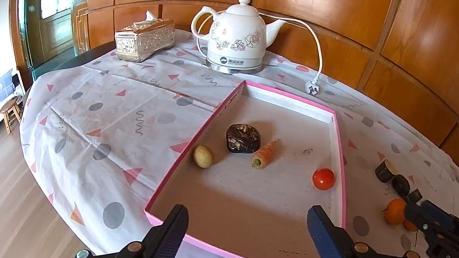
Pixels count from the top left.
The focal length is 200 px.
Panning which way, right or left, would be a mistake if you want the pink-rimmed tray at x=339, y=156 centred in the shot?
Left
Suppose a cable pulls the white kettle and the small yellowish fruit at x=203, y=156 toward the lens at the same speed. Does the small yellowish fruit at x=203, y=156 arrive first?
Yes
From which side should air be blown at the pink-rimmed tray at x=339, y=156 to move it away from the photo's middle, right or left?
Left
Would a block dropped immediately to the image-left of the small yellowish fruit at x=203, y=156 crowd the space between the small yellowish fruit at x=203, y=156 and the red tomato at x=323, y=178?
No
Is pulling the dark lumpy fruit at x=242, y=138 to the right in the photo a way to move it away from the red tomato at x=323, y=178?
No
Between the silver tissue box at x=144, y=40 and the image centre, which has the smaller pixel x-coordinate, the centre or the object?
The object
